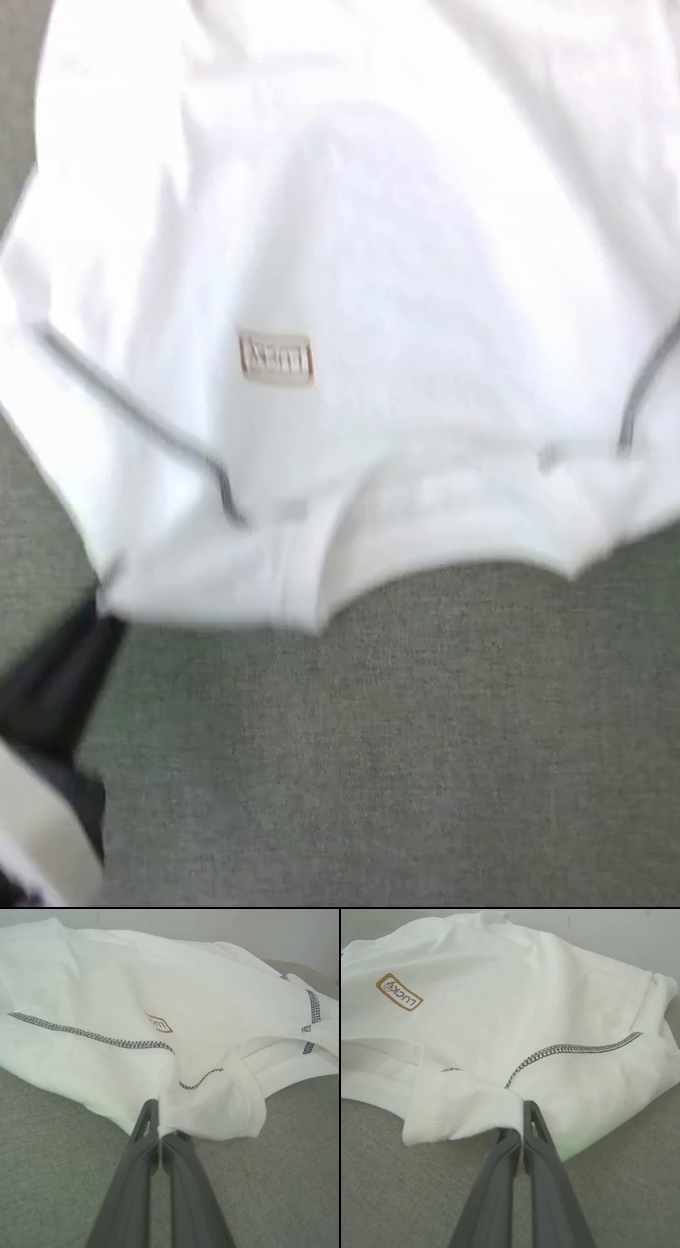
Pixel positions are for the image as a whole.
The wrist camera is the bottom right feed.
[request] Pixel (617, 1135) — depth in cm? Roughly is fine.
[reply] 17 cm
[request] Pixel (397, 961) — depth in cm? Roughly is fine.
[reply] 25 cm
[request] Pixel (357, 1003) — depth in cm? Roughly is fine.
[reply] 21 cm
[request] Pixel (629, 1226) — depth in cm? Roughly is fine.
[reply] 14 cm
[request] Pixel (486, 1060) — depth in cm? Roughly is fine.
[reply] 19 cm
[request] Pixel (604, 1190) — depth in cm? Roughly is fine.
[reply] 15 cm
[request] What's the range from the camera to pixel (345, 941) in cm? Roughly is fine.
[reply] 33 cm
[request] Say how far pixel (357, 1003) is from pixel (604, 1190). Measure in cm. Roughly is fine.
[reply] 25 cm
